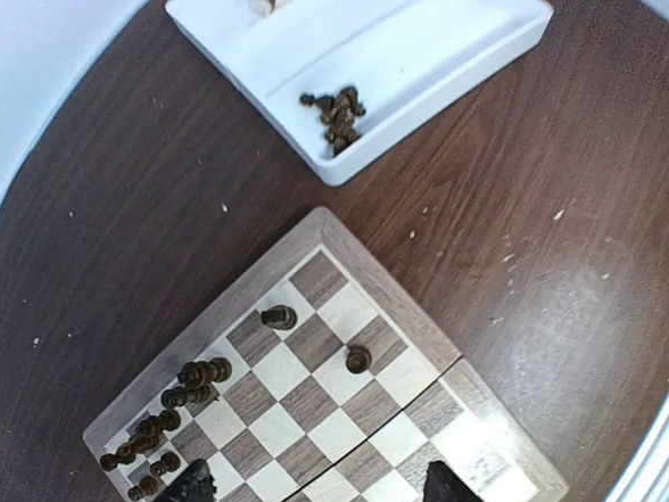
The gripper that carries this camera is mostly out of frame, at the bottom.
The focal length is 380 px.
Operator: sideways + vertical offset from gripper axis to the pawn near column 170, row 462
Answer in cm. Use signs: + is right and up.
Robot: -11.4, -14.5
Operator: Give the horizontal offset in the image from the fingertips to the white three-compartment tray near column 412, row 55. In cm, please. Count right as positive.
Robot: 8.2
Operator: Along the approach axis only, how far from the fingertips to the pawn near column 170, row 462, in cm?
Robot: 11.5
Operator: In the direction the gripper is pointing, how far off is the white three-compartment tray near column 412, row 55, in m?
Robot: 0.288
